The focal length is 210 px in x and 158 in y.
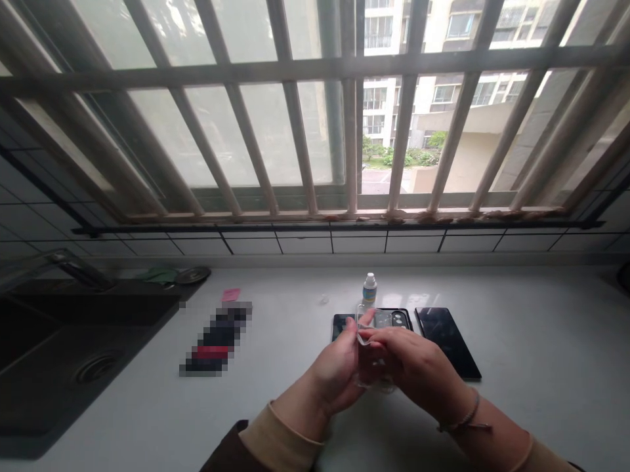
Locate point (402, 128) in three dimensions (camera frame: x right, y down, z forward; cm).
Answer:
(16.7, -27.3, 38.5)

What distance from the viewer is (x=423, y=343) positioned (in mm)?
267

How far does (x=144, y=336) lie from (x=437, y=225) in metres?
0.76

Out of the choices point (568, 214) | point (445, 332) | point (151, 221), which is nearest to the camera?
point (445, 332)

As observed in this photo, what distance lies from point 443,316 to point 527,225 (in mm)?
378

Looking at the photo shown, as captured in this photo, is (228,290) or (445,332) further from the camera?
(228,290)

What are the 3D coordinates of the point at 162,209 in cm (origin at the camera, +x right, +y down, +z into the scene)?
(-39.6, -9.1, 61.5)

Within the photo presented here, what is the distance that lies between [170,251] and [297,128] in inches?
23.60

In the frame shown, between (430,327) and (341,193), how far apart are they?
42.7cm

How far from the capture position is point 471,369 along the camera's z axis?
1.067 ft

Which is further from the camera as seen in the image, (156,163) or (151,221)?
(151,221)

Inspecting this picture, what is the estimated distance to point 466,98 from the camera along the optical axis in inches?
13.07

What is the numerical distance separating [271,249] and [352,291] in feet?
0.93

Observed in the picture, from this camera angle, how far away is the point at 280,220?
567 mm

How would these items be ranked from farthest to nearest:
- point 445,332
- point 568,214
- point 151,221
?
1. point 151,221
2. point 568,214
3. point 445,332

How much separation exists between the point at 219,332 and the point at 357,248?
1.319 feet

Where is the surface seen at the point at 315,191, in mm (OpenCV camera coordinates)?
(3, -141, 510)

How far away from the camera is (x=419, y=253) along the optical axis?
0.57 metres

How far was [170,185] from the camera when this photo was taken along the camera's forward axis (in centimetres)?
56.3

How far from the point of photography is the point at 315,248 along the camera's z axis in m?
0.61

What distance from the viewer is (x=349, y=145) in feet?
1.39

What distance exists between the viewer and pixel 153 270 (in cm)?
67.8
